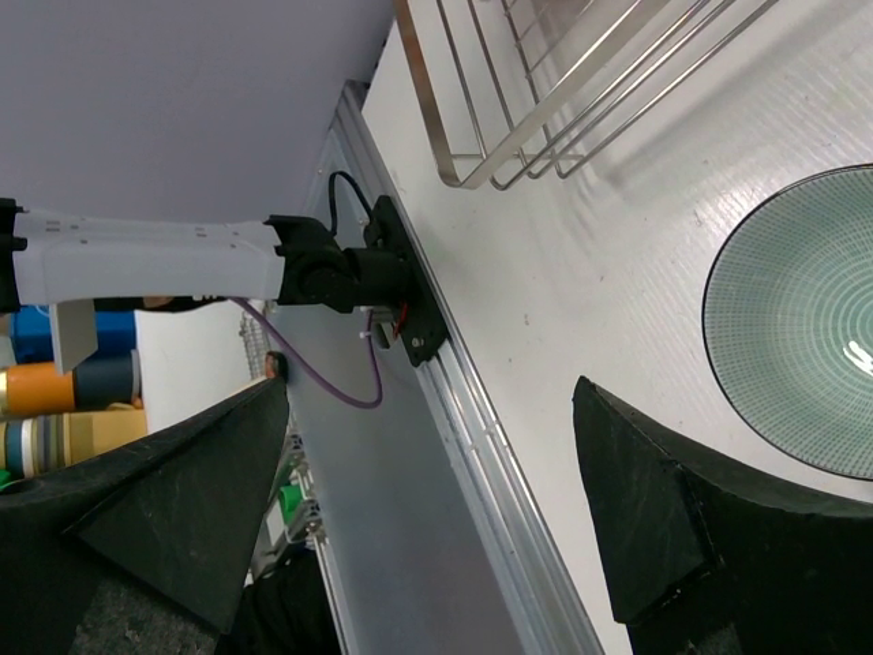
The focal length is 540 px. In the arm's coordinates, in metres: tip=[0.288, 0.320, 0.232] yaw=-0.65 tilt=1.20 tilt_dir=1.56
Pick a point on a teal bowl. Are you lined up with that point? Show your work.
Teal bowl: pixel (805, 341)
Going straight down, the gripper lands at: (731, 361)
Error right in the picture ~ 0.020 m
Error up in the picture ~ 0.008 m
Picture right, in the arm's axes = (cos(yaw), sin(yaw)) = (cos(-0.65), sin(-0.65)) = (0.796, -0.605)
Picture up, in the arm's axes = (-sin(yaw), cos(yaw)) = (0.605, 0.796)
Move = error right * picture right + error up * picture up = 0.020 * (0.796, -0.605) + 0.008 * (0.605, 0.796) = (0.021, -0.006) m
Target = tip + move = (0.288, 0.320) + (0.021, -0.006) = (0.309, 0.314) m
Distance to move = sqrt(0.021**2 + (-0.006)**2) = 0.022 m
Lined up (within 0.02 m)? 0.022 >= 0.02, so no
